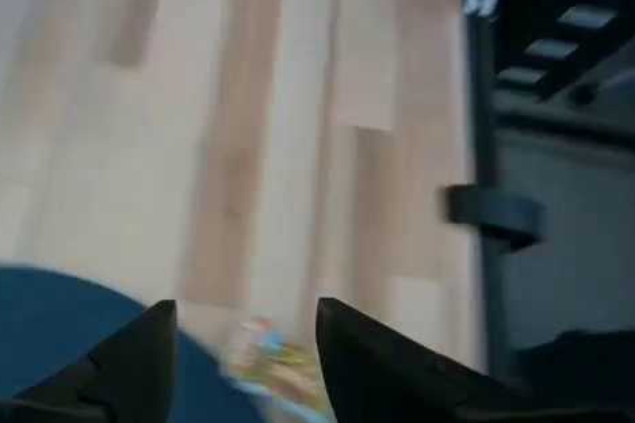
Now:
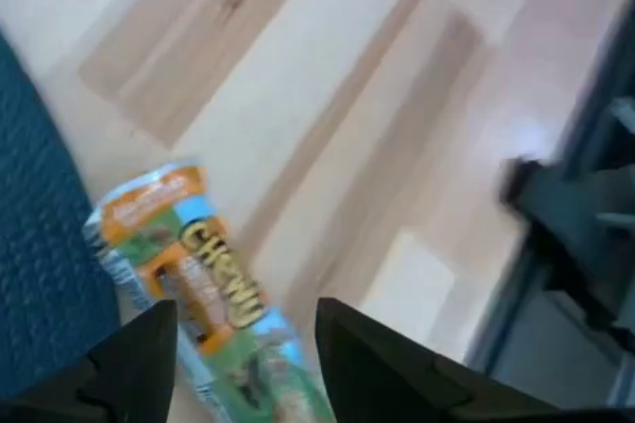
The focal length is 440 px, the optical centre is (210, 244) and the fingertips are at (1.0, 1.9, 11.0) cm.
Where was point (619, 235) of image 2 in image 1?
[540, 205]
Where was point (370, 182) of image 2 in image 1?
[356, 262]
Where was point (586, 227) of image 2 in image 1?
[520, 207]
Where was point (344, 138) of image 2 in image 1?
[328, 246]
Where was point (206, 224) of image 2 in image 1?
[282, 343]
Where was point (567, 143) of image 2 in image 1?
[473, 165]
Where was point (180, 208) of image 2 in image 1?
[264, 342]
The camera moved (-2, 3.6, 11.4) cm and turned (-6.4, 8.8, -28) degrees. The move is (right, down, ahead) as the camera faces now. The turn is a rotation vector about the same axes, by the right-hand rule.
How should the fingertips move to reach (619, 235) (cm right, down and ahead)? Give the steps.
Same point in image 1: (540, 205)
Lens distortion: small
Corrected for the turn = (540, 205) rotated by (6.4, -8.8, 28) degrees = (439, 293)
Shift in x = 439 − 619 = -180 px
Pixels from centre = 439 − 210 = 229 px
Depth = (focal length × move right − pixels from centre × move ahead) / shift = (440 × (-2) − 229 × 11.4) / (-180) = (-880 − 2610.6) / (-180) = -3490.6 / (-180) = 19.4 cm
Right of the camera ≈ 18.3 cm
Down from the camera ≈ -0.4 cm
Offset = (right, down, depth) − fingertips = (18.3, -0.4, 19.4) − (1.0, 1.9, 11.0) = (17.3, -2.3, 8.4) cm
Between the fingers? no
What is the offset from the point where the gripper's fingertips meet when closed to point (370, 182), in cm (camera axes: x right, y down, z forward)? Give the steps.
Same point in image 1: (356, 262)
Lens distortion: small
Corrected for the turn = (356, 262) rotated by (6.4, -8.8, 28) degrees = (273, 263)
Shift in x = 273 − 370 = -97 px
Pixels from centre = 273 − 210 = 63 px
Depth = (focal length × move right − pixels from centre × move ahead) / shift = (440 × (-2) − 63 × 11.4) / (-97) = (-880 − 718.2) / (-97) = -1598.2 / (-97) = 16.5 cm
Right of the camera = (x − centre x) × depth / focal length = (370 − 210) × 16.5 / 440 = 6.0 cm
Down from the camera = (y − centre y) × depth / focal length = (182 − 244) × 16.5 / 440 = -2.3 cm
Offset = (right, down, depth) − fingertips = (6.0, -2.3, 16.5) − (1.0, 1.9, 11.0) = (5.0, -4.2, 5.5) cm
Between the fingers? no
